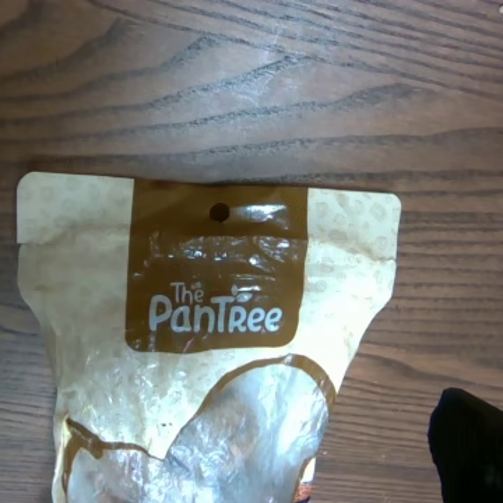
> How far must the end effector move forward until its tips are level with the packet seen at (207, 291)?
The packet seen at (207, 291) lies ahead of the gripper tips, along the gripper axis, by 7.8cm.
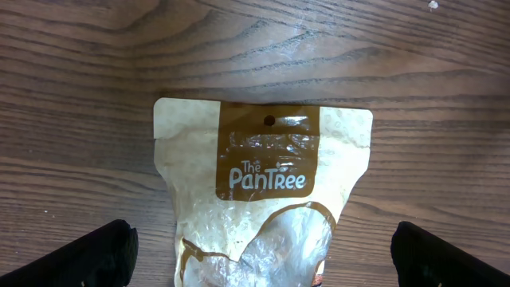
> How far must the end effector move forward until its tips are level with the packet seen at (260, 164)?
The packet seen at (260, 164) lies ahead of the gripper tips, along the gripper axis, by 7.8cm.
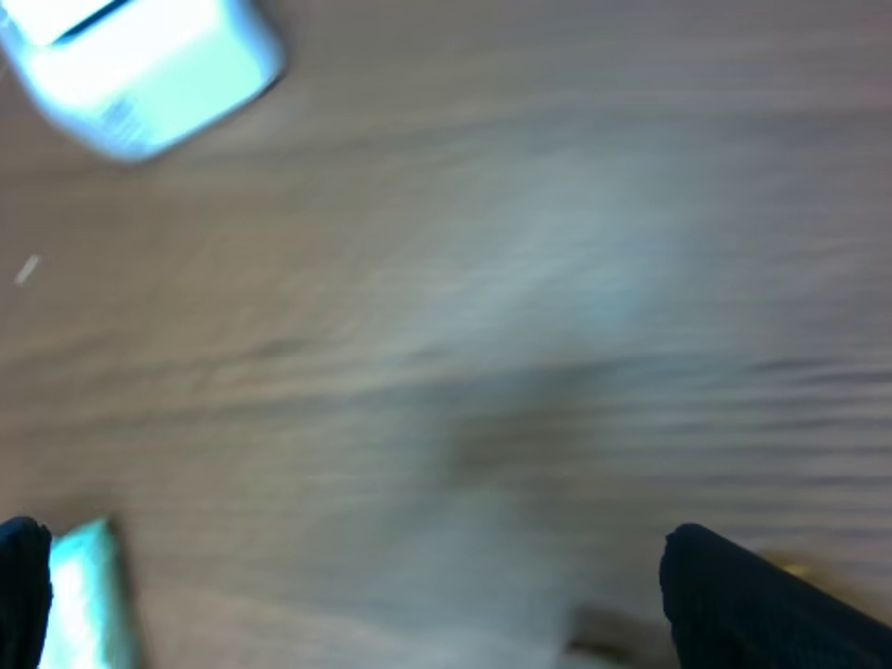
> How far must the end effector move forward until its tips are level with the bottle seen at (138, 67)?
The bottle seen at (138, 67) lies ahead of the gripper tips, along the gripper axis, by 19.0cm.
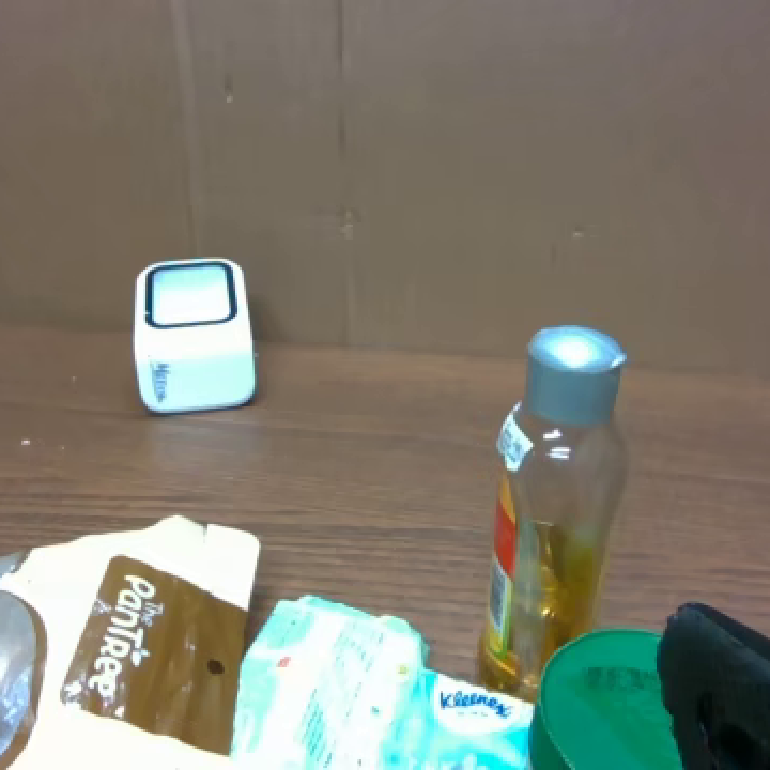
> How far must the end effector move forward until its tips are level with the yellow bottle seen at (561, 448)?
The yellow bottle seen at (561, 448) lies ahead of the gripper tips, along the gripper axis, by 13.7cm.
